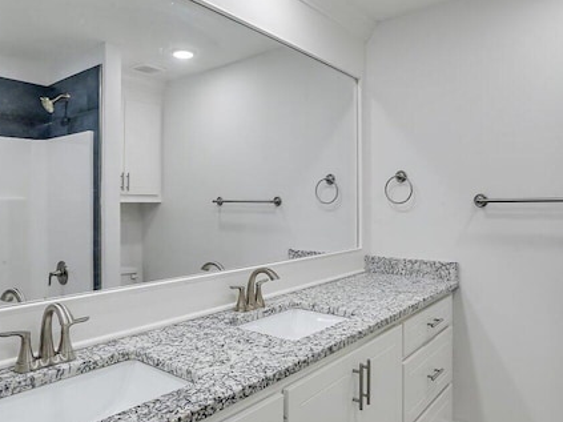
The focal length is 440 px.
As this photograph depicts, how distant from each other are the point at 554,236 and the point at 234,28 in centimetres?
173

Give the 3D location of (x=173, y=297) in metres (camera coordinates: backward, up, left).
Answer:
(-1.54, -0.31, 0.39)

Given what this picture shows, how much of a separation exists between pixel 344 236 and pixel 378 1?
127cm

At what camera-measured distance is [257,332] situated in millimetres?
1519

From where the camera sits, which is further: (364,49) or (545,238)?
(364,49)

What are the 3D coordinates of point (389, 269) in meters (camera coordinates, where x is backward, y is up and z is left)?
(-2.61, -0.34, -0.62)

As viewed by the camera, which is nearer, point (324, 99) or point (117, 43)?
point (117, 43)

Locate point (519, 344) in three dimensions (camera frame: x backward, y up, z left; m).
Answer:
(-2.23, -0.66, -1.17)

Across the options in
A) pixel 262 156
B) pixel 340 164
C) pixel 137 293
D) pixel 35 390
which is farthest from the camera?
pixel 340 164

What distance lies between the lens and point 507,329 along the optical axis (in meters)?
2.26

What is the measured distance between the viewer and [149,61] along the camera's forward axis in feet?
5.14

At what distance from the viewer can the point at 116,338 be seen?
4.38ft

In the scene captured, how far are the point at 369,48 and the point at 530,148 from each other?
107 centimetres

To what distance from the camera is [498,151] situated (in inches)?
89.8

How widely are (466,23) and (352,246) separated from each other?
133 centimetres

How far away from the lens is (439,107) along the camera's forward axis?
2449mm

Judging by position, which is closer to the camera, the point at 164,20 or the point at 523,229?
the point at 164,20

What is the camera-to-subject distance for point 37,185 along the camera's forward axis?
4.06 ft

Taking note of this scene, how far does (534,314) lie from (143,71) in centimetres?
208

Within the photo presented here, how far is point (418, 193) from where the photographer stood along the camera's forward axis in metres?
2.52

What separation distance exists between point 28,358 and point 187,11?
4.19 ft

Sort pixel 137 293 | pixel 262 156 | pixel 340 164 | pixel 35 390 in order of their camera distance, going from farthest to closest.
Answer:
pixel 340 164 > pixel 262 156 > pixel 137 293 > pixel 35 390

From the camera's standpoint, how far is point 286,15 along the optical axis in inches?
80.2
